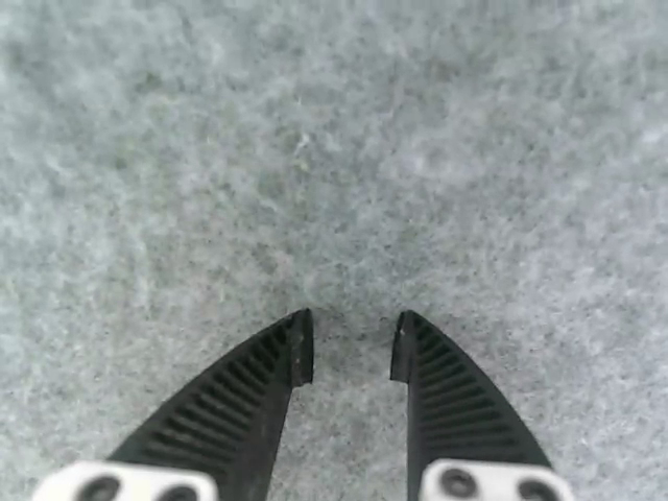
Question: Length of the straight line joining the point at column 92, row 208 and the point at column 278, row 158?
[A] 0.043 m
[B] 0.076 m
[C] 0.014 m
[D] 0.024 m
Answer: [A] 0.043 m

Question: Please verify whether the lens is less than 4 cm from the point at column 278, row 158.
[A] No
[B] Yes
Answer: [A] No

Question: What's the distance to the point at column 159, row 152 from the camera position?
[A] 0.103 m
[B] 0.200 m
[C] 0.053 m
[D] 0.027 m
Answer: [A] 0.103 m

